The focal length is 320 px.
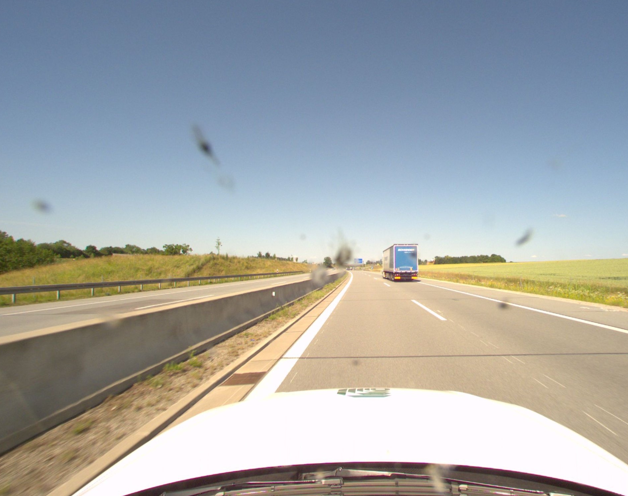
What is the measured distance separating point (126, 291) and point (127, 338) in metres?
20.4

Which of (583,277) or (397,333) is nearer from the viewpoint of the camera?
(397,333)

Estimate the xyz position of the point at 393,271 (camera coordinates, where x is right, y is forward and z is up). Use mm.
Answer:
(8318, 31882, -2331)

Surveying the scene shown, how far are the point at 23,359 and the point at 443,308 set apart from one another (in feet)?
35.2

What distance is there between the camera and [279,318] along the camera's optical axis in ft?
31.2

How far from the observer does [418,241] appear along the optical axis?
3151 centimetres

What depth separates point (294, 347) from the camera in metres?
6.33

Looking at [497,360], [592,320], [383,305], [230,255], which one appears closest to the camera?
[497,360]

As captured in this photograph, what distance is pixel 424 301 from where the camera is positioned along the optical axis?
13.8 metres

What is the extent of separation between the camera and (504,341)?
19.2ft

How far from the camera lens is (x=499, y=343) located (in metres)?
5.76

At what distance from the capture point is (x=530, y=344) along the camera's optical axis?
562 centimetres

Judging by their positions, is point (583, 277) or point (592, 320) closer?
point (592, 320)

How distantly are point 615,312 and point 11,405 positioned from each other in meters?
13.4

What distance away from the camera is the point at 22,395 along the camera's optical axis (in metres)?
3.30

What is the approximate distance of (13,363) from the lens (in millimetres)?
3252

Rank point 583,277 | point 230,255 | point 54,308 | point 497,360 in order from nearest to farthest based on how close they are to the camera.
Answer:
point 497,360 < point 54,308 < point 583,277 < point 230,255

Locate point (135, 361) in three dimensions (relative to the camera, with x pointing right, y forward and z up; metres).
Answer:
(-2.30, 4.57, -1.49)

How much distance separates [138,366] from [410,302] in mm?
11030

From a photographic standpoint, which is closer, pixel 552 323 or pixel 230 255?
pixel 552 323

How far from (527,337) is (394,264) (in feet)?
84.3

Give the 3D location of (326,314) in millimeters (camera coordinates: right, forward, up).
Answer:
(506, 10798, -2207)

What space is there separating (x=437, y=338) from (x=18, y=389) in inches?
245
